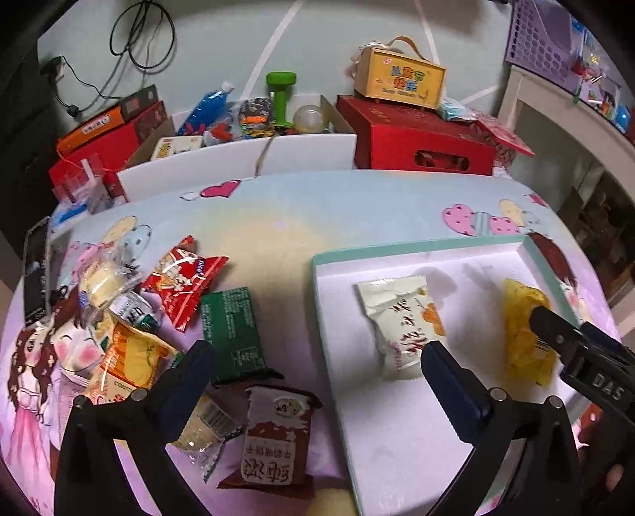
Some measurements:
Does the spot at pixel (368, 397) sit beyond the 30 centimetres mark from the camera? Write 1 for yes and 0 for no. 0
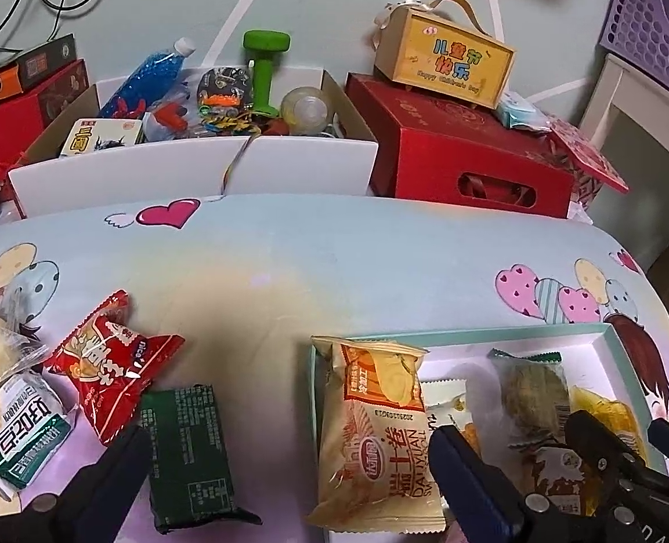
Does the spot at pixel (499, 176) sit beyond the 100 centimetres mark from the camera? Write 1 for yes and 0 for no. 0
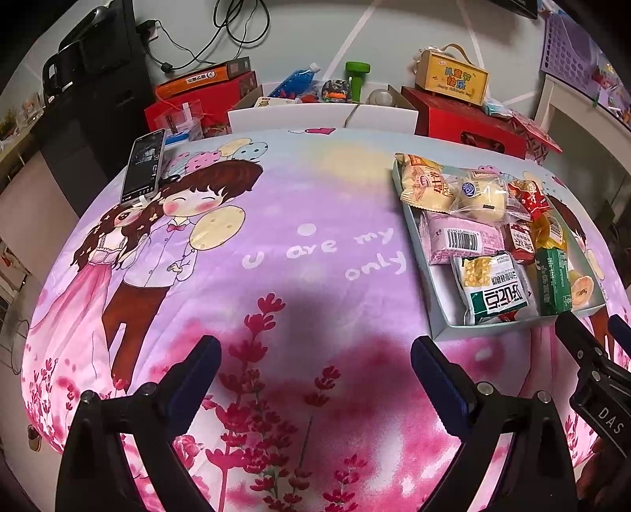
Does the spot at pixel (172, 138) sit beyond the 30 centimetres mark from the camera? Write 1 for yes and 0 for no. 1
